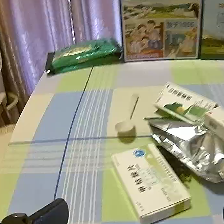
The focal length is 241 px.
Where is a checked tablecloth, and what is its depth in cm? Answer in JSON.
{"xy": [84, 181], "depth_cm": 35.7}
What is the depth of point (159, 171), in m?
0.339
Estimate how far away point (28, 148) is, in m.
0.412
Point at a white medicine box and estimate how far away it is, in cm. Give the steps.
Location: (151, 183)
Edge pixels: (126, 192), (173, 171)
Size in the image = sqrt((173 - 126)^2 + (192 - 171)^2) = 51 px
Physical size: about 7.3 cm
Distance = focal length * physical size / size in the image = 241 * 7.3 / 51 = 34.5 cm
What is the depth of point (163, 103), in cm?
45.5
